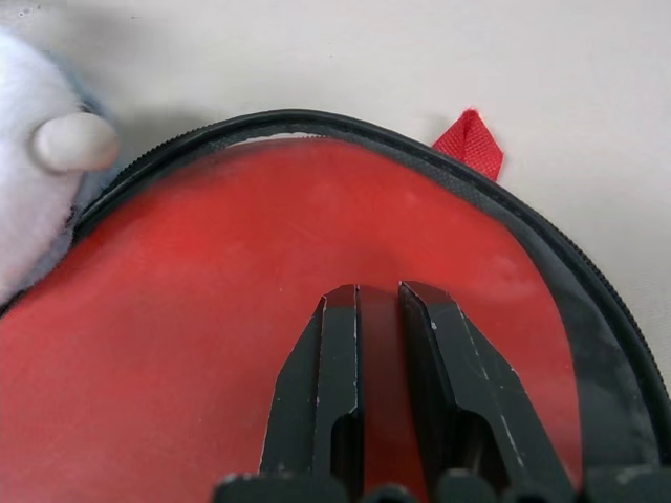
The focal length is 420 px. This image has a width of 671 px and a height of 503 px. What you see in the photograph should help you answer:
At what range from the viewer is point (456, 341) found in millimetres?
71

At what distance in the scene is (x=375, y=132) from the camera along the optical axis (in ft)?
0.422

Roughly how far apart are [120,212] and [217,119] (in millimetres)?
62

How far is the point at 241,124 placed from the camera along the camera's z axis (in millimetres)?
132

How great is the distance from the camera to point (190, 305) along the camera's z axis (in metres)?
0.111

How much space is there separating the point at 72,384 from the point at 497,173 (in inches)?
5.67

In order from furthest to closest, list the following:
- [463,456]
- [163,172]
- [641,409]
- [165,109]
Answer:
[165,109] → [163,172] → [641,409] → [463,456]

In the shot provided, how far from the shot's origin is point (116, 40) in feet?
0.626

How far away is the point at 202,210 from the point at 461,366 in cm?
8.6

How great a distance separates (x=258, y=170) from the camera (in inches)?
4.96

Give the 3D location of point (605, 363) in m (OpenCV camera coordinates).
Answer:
(0.068, 0.027, 0.100)

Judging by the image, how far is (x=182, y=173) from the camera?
126 millimetres

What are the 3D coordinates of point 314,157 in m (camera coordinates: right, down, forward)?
(-0.005, -0.029, 0.126)

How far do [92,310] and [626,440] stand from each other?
139 millimetres

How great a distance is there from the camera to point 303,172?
12.4cm

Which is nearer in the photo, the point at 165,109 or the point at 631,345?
the point at 631,345

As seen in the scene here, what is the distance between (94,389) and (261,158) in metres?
0.079

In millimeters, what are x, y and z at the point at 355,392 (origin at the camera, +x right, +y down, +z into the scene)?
(4, 22, 64)

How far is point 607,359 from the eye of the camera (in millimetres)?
101

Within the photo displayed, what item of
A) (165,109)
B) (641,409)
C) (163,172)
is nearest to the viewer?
(641,409)

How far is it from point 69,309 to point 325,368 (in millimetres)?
86

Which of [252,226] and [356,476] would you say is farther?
[252,226]

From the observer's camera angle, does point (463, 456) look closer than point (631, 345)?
Yes
